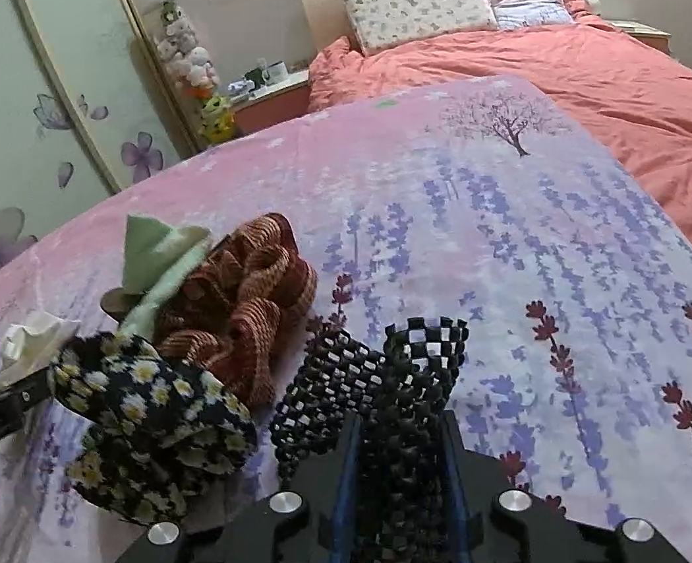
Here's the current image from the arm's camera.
<question>Tell me how much more distant the surface at (x=294, y=66) is than the surface at (x=481, y=68). Round it. Say it as you would aloud.</question>
<answer>thirty-three inches</answer>
<question>the depth at the surface at (x=374, y=243)? Round it. Say it as you would aloud.</question>
<answer>eight inches</answer>
<question>Depth estimate for the surface at (x=241, y=263), please. Round it. Say it as you would aloud.</question>
<answer>seven inches</answer>
